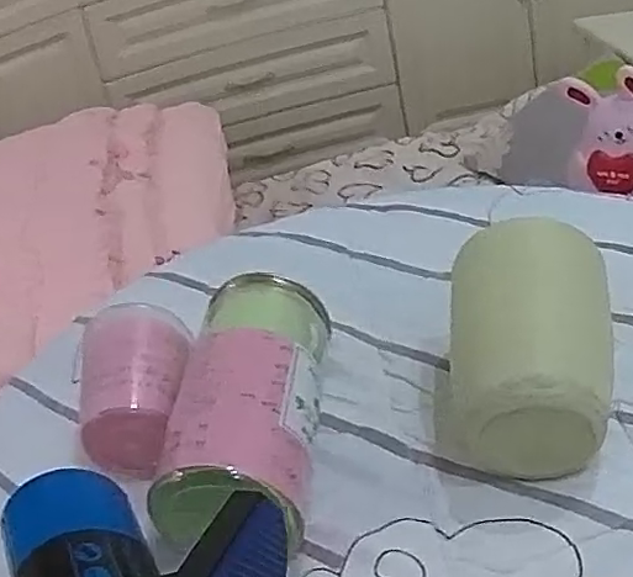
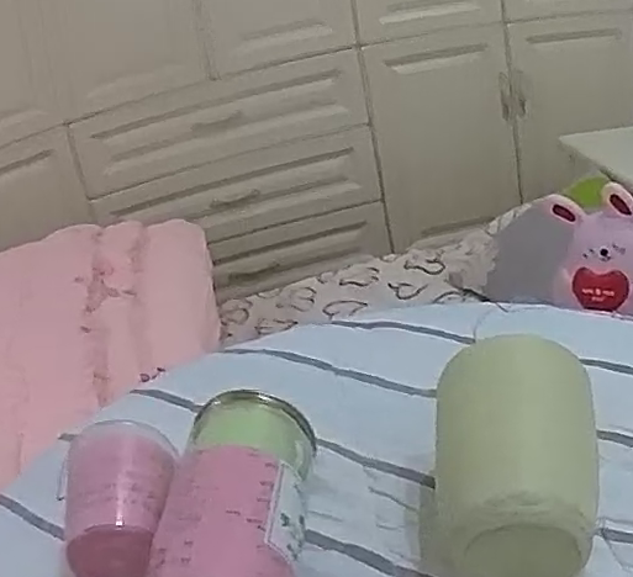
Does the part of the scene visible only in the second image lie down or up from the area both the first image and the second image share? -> Up
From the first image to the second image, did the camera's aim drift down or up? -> Up
